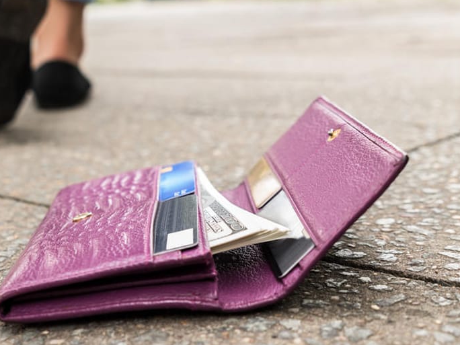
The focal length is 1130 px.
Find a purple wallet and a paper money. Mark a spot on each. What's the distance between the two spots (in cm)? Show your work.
Purple wallet: at (235, 280), depth ≈ 48.8 cm
Paper money: at (232, 221), depth ≈ 49.0 cm
Difference in the image plane ≈ 2.5 cm
Depth difference = 49.0 - 48.8 = 0.2 cm
Total distance = √(difference in the image plane² + depth difference²) = √(2.5² + 0.2²) = 2.5 cm
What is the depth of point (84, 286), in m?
0.473
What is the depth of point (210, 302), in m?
0.469
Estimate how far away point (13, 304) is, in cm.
47.5
